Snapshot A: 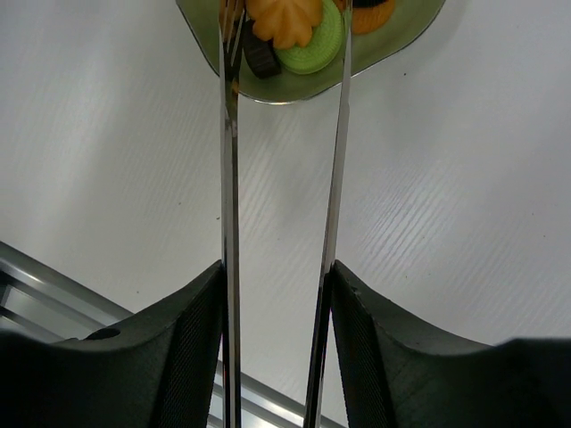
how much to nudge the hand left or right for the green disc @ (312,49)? Right 0.8 in.
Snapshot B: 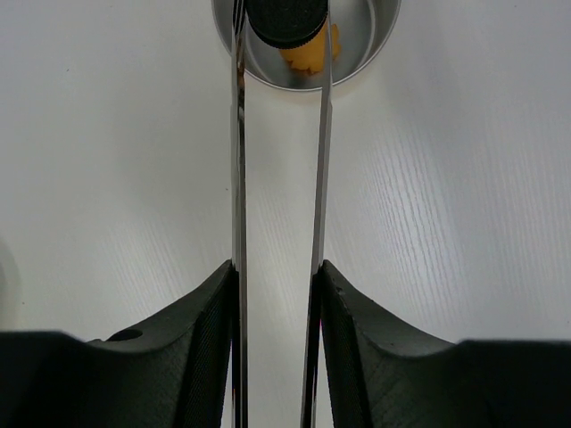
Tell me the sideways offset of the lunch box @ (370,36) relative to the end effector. Right 2.7 in.
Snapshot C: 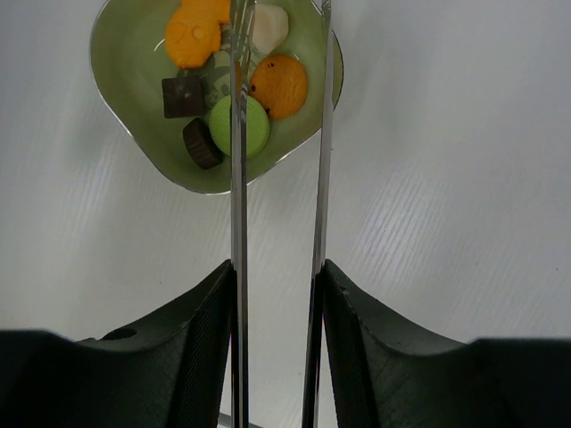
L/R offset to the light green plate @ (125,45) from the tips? Left 4.2 in.
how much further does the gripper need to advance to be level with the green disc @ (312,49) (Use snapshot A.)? 4.9 in.
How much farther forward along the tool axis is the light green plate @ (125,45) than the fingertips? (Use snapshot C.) 6.4 in.
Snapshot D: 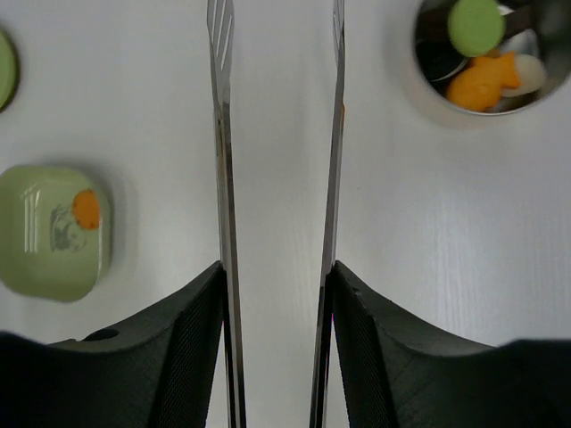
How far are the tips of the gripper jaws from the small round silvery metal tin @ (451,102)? 8.1 in.
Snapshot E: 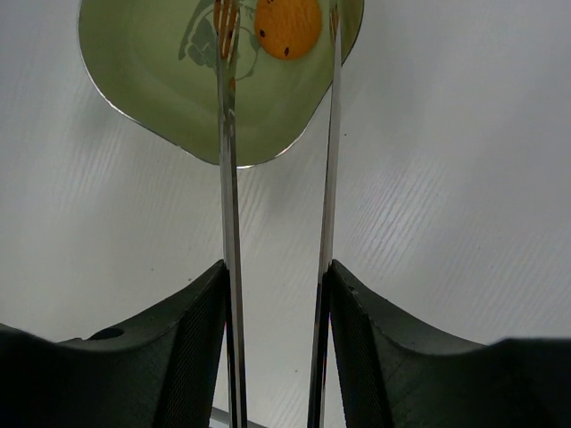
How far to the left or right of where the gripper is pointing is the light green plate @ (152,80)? Left 3.3 in.
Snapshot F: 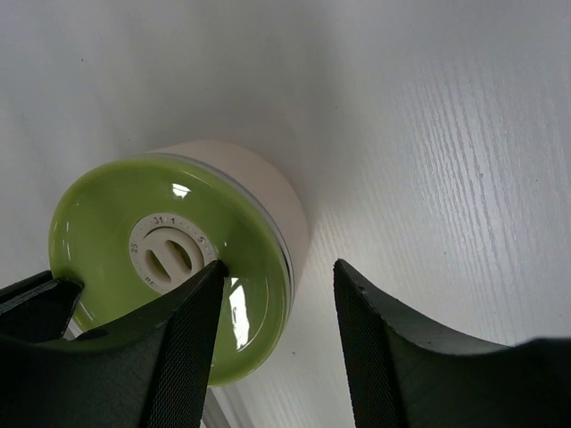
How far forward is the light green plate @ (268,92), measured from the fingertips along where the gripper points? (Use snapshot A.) 4.3 in.
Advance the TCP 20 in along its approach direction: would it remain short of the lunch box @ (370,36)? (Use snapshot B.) Nope.
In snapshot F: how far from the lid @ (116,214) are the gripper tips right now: 2.9 in.
